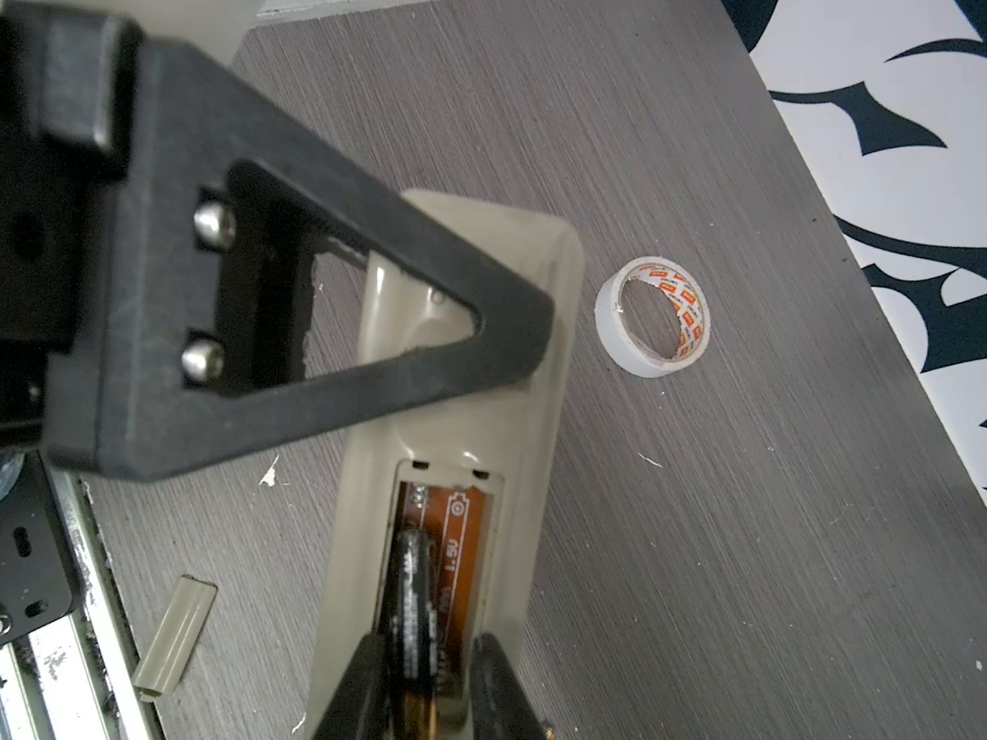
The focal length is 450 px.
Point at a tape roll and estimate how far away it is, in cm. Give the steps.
Pixel: (608, 323)
Edge pixels: (603, 344), (701, 290)
Size in the image = sqrt((701 - 603)**2 + (344 - 290)**2) = 112 px
True size ~ 9.8 cm
Depth = focal length * true size / size in the image = 450 * 9.8 / 112 = 39.4 cm
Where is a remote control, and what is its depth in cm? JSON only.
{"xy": [527, 425], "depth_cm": 9.8}
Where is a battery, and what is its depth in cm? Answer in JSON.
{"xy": [409, 619], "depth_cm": 9.0}
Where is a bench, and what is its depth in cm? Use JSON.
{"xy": [719, 550], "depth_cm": 36.2}
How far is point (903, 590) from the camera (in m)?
0.40
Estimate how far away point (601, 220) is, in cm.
40.0
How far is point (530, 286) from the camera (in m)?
0.09
